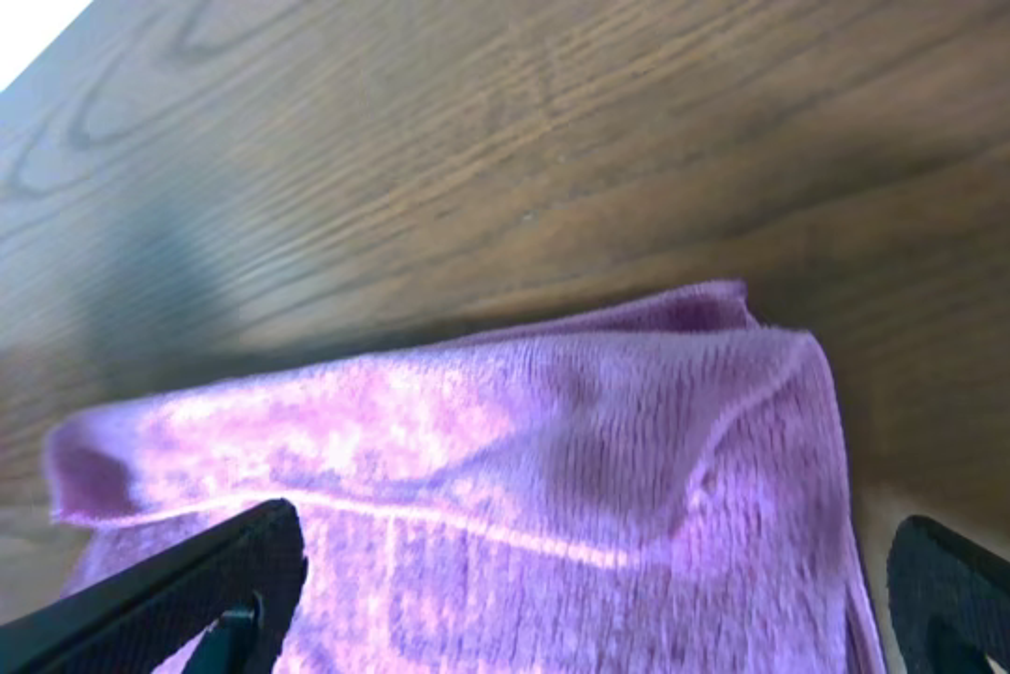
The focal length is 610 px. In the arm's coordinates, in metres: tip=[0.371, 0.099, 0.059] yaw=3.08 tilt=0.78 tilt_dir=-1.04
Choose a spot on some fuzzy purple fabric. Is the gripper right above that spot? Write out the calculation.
Fuzzy purple fabric: pixel (563, 480)
Going straight down, the gripper lands at: (703, 523)
Error right in the image ≈ -0.032 m
Error up in the image ≈ 0.009 m
Image right, in the arm's axes = (cos(yaw), sin(yaw)) = (cos(3.08), sin(3.08)) = (-0.998, 0.062)
Image up, in the arm's axes = (-sin(yaw), cos(yaw)) = (-0.062, -0.998)
Move = error right × image right + error up × image up = -0.032 × (-0.998, 0.062) + 0.009 × (-0.062, -0.998) = (0.031, -0.011) m
Goal = tip + move = (0.371, 0.099) + (0.031, -0.011) = (0.402, 0.088) m
Length of the move = √(0.031² + (-0.011)²) = 0.033 m
Lined up (within 0.02 m)? 0.033 ≥ 0.02, so no
